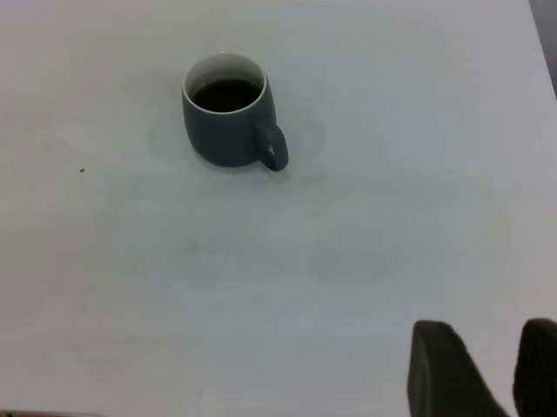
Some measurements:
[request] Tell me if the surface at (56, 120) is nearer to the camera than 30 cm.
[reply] no
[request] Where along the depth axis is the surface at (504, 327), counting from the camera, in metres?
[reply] 0.481 m
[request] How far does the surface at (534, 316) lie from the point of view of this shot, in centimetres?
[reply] 48.6 cm
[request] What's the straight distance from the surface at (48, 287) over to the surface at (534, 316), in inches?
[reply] 17.6 in
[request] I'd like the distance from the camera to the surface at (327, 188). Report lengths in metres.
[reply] 0.553 m
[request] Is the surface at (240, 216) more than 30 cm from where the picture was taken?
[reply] yes
